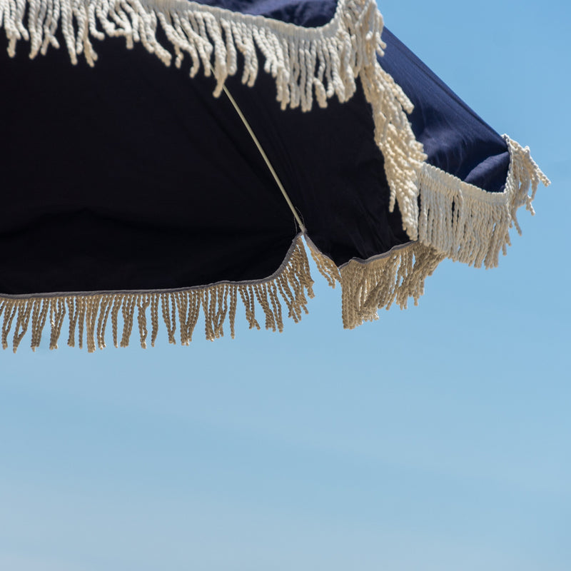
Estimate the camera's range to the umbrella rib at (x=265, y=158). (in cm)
181.5

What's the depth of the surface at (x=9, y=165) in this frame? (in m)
1.802

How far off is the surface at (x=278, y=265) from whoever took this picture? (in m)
2.018

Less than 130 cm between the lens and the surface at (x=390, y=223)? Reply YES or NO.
NO

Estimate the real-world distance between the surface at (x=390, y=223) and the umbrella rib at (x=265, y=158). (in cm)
20.6

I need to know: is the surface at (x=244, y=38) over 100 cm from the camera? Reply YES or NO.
YES

